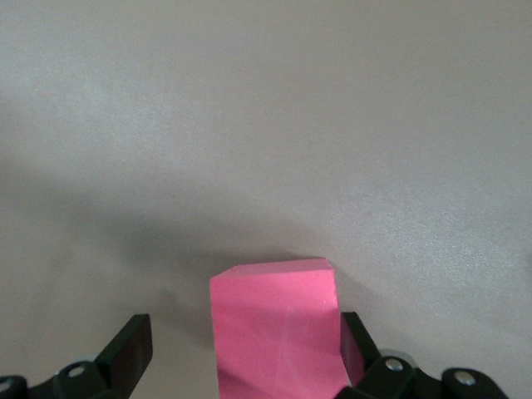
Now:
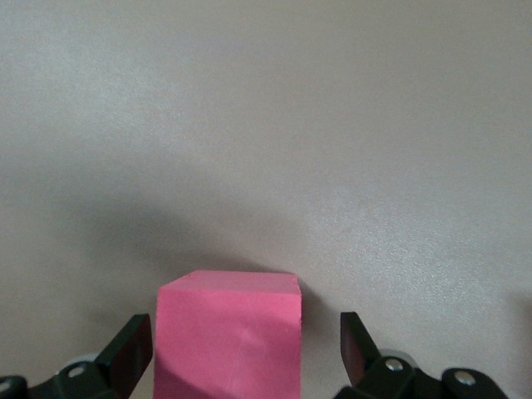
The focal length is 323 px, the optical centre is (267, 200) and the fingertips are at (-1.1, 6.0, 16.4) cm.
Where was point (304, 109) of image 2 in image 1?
[314, 109]
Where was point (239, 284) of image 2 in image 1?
[277, 269]
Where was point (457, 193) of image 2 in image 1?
[467, 167]
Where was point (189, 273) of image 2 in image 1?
[232, 267]
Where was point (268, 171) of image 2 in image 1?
[288, 169]
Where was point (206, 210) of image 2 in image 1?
[237, 211]
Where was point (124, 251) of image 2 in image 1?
[169, 255]
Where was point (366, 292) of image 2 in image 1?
[391, 268]
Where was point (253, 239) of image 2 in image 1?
[283, 232]
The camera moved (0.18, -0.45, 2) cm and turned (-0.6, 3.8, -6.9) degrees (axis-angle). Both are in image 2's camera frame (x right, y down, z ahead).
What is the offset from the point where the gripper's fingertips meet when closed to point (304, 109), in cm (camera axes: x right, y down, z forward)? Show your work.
Same point in image 1: (314, 109)
Lens distortion: small
Without the rotation = (314, 109) rotated by (0.6, -3.8, 6.9) degrees = (303, 111)
Shift in y = 111 - 109 = 2 px, too small to triangulate
Estimated depth ~ 19.8 cm
Right of the camera = (x - centre x) * depth / focal length = (304 - 267) * 19.8 / 323 = 2.3 cm
Down from the camera = (y - centre y) * depth / focal length = (109 - 200) * 19.8 / 323 = -5.6 cm
Offset = (right, down, depth) - fingertips = (2.3, -5.6, 19.8) - (-1.1, 6.0, 16.4) = (3.4, -11.6, 3.4) cm
Would closing now pinch that exact spot? no
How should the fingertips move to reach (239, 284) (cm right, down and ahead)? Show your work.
Same point in image 1: (277, 269)
Lens distortion: small
Without the rotation = (277, 269) rotated by (0.6, -3.8, 6.9) degrees = (247, 265)
Shift in y = 265 - 284 = -19 px
Pixels from centre = 265 - 200 = 65 px
Depth = (focal length * move down - pixels from centre * move ahead) / shift = (323 * (-0.45) - 65 * 2) / (-19) = (-145.35 - 130) / (-19) = -275.35 / (-19) = 14.5 cm
Right of the camera = (x - centre x) * depth / focal length = (239 - 267) * 14.5 / 323 = -1.3 cm
Down from the camera = (y - centre y) * depth / focal length = (284 - 200) * 14.5 / 323 = 3.8 cm
Offset = (right, down, depth) - fingertips = (-1.3, 3.8, 14.5) - (-1.1, 6.0, 16.4) = (-0.2, -2.2, -1.9) cm
Would closing now pinch that exact spot? no
